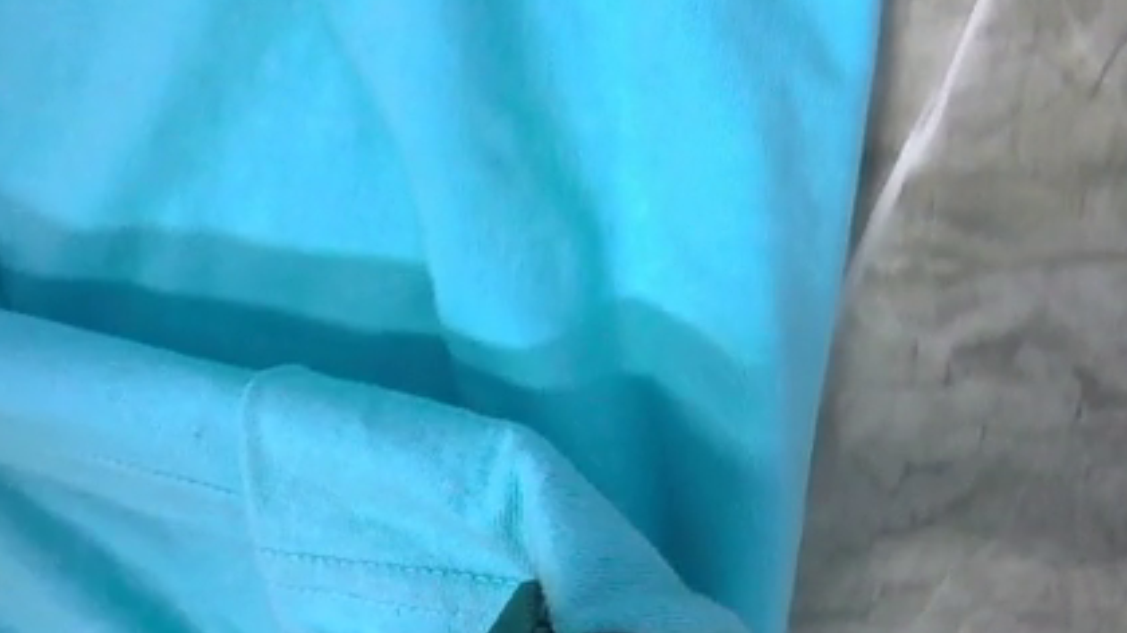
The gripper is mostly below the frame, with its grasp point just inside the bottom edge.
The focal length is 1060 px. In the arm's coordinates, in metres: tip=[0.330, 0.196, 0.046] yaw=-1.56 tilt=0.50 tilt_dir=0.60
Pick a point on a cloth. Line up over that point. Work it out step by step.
Cloth: pixel (280, 248)
Going straight down, the gripper lands at: (614, 541)
Gap right in the image ≈ -0.059 m
Gap up in the image ≈ 0.041 m
Image right, in the arm's axes = (cos(yaw), sin(yaw)) = (cos(-1.56), sin(-1.56)) = (0.011, -1.000)
Image up, in the arm's axes = (-sin(yaw), cos(yaw)) = (1.000, 0.011)
Move = gap right * image right + gap up * image up = -0.059 * (0.011, -1.000) + 0.041 * (1.000, 0.011) = (0.040, 0.059) m
Target = tip + move = (0.330, 0.196) + (0.040, 0.059) = (0.370, 0.255) m
Distance to move = sqrt(0.040^2 + 0.059^2) = 0.071 m
Lined up before moving (within 0.02 m)? 0.071 >= 0.02, so no
